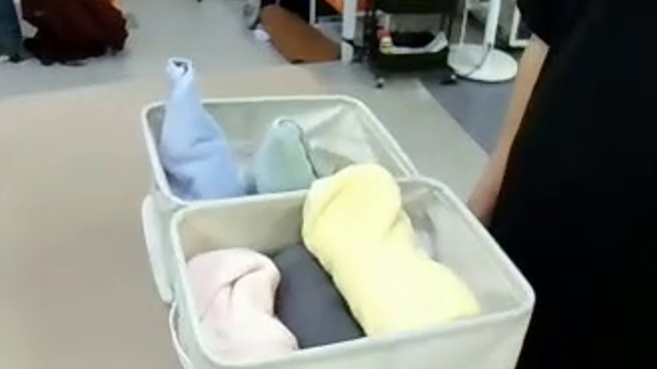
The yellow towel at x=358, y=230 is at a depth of 65 cm.
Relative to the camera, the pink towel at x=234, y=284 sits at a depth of 66 cm.
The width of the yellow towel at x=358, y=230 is 8 cm.
